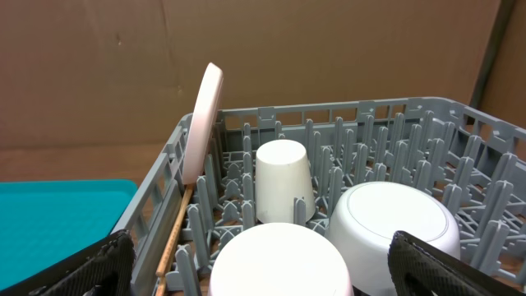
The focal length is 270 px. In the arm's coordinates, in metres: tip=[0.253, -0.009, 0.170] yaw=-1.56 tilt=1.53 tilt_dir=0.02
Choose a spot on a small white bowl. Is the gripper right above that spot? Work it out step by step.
Small white bowl: at (278, 260)
Spot straight below the gripper: below the picture
Offset right in the picture ≈ 0.008 m
Offset up in the picture ≈ 0.065 m
Picture right, in the arm's axes = (cos(yaw), sin(yaw)) = (cos(-1.56), sin(-1.56)) = (0.011, -1.000)
Picture up, in the arm's axes = (-sin(yaw), cos(yaw)) = (1.000, 0.011)
Move = offset right × picture right + offset up × picture up = 0.008 × (0.011, -1.000) + 0.065 × (1.000, 0.011) = (0.065, -0.007) m
Goal = tip + move = (0.253, -0.009) + (0.065, -0.007) = (0.318, -0.016) m
Length of the move = √(0.065² + (-0.007)²) = 0.065 m
Lined up (within 0.02 m)? 0.065 ≥ 0.02, so no
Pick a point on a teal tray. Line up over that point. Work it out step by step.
Teal tray: at (59, 215)
Spot straight below the gripper: below the picture
Offset right in the picture ≈ -0.318 m
Offset up in the picture ≈ 0.240 m
Picture right, in the arm's axes = (cos(yaw), sin(yaw)) = (cos(-1.56), sin(-1.56)) = (0.011, -1.000)
Picture up, in the arm's axes = (-sin(yaw), cos(yaw)) = (1.000, 0.011)
Move = offset right × picture right + offset up × picture up = -0.318 × (0.011, -1.000) + 0.240 × (1.000, 0.011) = (0.237, 0.321) m
Goal = tip + move = (0.253, -0.009) + (0.237, 0.321) = (0.490, 0.312) m
Length of the move = √(0.237² + 0.321²) = 0.399 m
Lined up before moving (within 0.02 m)? 0.399 ≥ 0.02, so no
